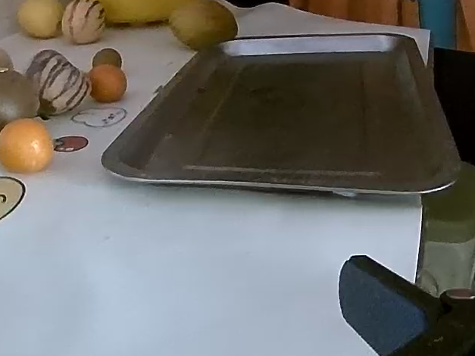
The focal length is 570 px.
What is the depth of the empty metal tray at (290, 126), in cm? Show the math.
Physical span ≈ 21.1 cm
Edge pixels: (136, 116), (443, 112)
Apparent span = sqrt((443 - 136)^2 + (116 - 112)^2) = 307 px
Distance = focal length * physical span / apparent span = 570 * 21.1 / 307 = 39.2 cm
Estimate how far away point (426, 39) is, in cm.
60.6
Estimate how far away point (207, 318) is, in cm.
21.7
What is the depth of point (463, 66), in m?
0.875
